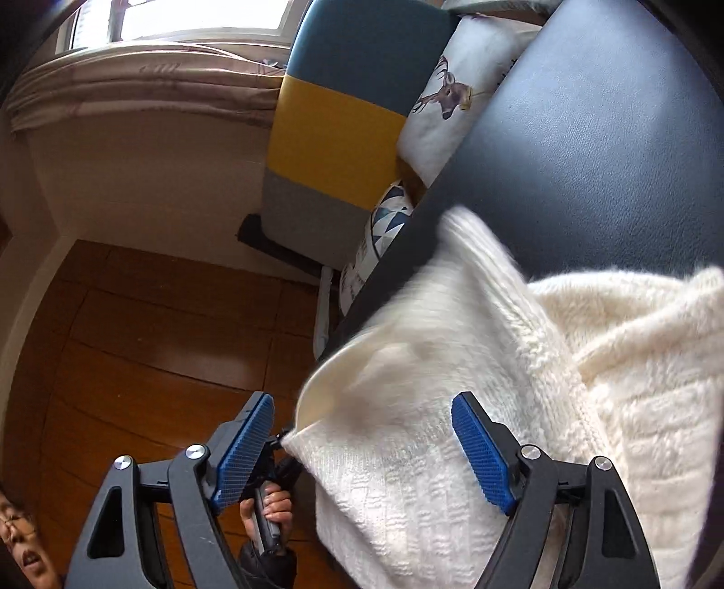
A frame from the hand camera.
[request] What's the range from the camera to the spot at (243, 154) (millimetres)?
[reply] about 986 mm
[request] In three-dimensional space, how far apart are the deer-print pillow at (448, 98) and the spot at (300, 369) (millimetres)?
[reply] about 1361 mm
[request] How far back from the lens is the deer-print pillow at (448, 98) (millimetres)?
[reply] about 422 mm
